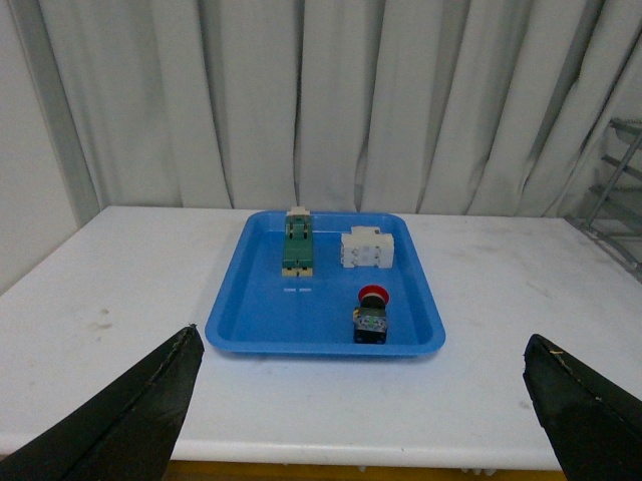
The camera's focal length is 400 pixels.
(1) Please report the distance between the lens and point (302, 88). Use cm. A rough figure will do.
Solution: About 62 cm from the camera.
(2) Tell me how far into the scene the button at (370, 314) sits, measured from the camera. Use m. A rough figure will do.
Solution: I'd say 0.46 m.
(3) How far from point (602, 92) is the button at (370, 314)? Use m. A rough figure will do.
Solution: Looks like 0.52 m.
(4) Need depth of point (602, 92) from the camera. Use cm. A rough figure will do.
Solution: I'd estimate 61 cm.
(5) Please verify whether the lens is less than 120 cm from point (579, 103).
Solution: Yes
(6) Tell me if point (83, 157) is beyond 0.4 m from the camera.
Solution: Yes
